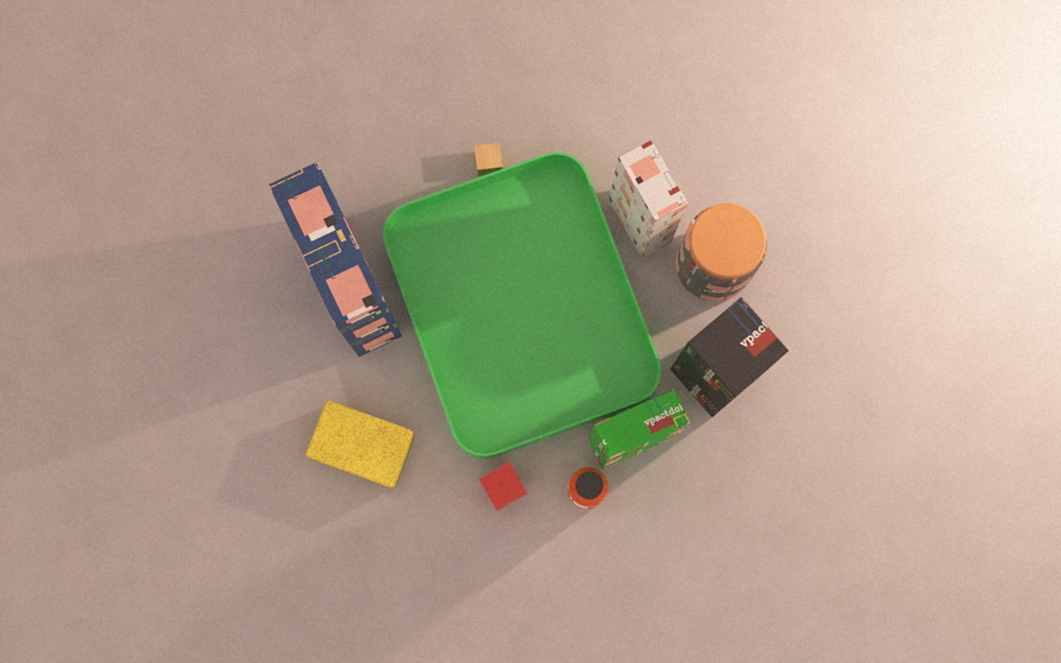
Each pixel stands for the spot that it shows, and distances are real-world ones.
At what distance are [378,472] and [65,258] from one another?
0.450 metres

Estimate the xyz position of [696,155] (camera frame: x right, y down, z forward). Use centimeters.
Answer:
(19.5, -20.7, 178.2)

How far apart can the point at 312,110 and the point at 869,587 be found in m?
0.845

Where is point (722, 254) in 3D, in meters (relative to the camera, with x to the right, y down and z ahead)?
(0.206, -0.083, 1.632)

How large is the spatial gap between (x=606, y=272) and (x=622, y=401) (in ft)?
0.496

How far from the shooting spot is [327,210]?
5.073ft

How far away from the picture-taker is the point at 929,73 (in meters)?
1.798

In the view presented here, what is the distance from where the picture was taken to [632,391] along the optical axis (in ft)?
5.685

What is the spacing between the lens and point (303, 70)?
1798mm

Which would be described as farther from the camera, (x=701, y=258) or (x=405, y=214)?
(x=405, y=214)

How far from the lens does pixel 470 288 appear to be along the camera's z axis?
1.752m

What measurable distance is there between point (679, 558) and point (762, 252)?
35.8cm

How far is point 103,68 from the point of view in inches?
70.79

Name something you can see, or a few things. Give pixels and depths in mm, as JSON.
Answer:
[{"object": "box", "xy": [727, 356], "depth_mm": 1541}]

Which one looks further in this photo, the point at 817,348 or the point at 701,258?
the point at 817,348

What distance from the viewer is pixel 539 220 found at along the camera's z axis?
69.51 inches

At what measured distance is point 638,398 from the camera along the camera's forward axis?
173.2 centimetres
